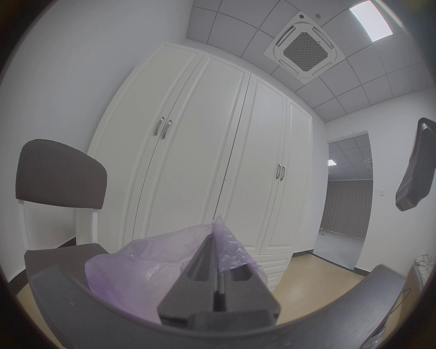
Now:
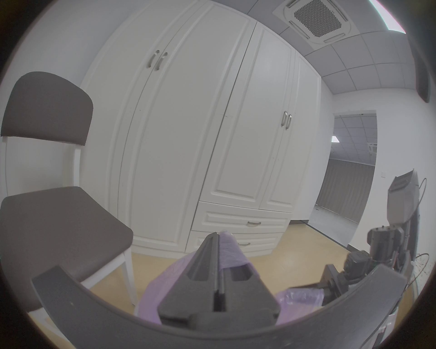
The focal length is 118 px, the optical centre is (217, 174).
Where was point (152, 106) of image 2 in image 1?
[160, 174]
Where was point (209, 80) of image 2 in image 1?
[210, 147]
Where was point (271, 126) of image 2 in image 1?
[266, 181]
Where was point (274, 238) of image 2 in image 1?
[276, 277]
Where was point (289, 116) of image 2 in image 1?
[283, 167]
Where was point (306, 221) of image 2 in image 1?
[311, 251]
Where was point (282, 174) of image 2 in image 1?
[279, 221]
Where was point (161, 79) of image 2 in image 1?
[167, 148]
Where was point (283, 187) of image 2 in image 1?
[281, 232]
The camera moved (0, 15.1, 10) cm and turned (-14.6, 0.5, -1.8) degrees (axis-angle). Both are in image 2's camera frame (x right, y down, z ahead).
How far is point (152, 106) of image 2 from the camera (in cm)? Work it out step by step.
In image 1: (160, 174)
Lens distortion: too large to triangulate
Depth by eye ≈ 43.2 cm
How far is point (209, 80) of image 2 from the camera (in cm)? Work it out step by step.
In image 1: (210, 147)
Lens distortion: too large to triangulate
Depth by eye ≈ 47.6 cm
